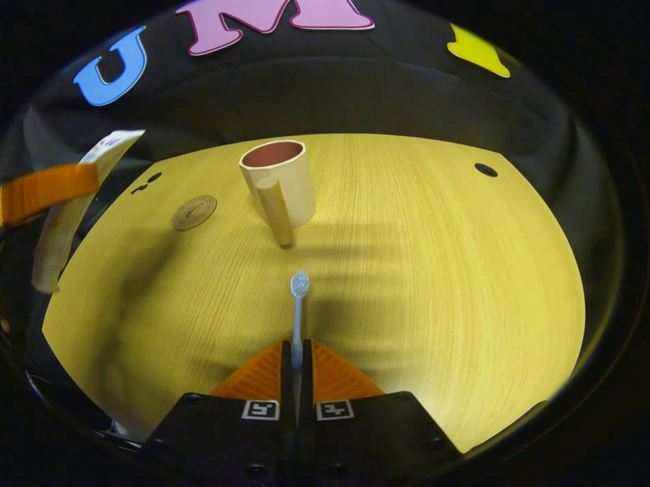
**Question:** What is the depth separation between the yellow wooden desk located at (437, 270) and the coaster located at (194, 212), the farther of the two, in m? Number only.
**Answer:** 0.105

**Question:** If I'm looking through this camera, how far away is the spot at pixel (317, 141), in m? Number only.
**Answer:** 0.445

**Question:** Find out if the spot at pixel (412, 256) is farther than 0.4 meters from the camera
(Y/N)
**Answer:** N.

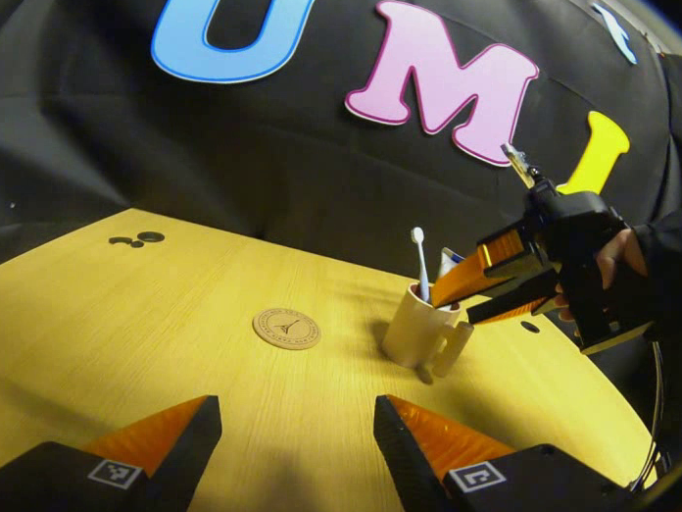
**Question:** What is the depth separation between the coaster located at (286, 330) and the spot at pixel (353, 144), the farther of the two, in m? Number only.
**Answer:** 0.171

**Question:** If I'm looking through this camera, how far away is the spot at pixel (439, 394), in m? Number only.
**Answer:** 0.329

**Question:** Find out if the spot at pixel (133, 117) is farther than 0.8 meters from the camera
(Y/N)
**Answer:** N.

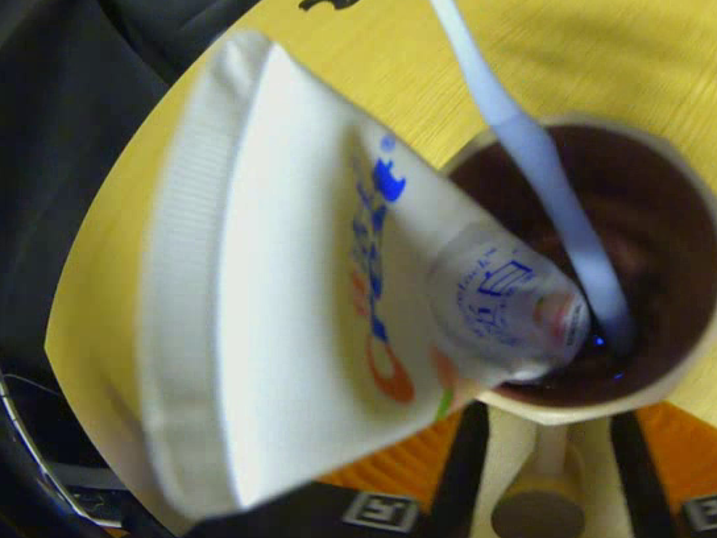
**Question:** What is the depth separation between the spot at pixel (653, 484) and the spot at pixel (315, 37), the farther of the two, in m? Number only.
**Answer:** 0.239

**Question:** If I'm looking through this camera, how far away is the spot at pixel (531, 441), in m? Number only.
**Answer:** 0.157

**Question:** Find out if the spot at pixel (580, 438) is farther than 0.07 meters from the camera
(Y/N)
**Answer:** Y.

